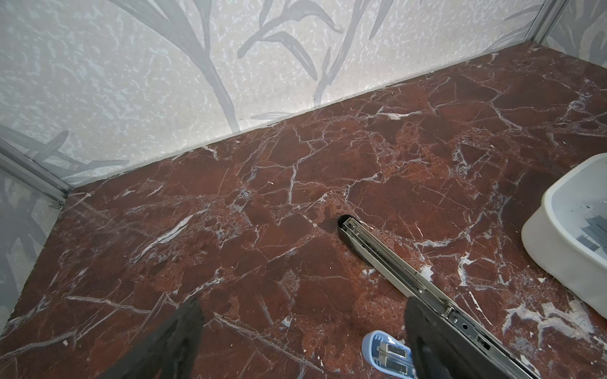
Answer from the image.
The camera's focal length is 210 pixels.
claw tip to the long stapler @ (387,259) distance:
18 cm
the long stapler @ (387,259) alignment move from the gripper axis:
10 cm to the right / 9 cm down
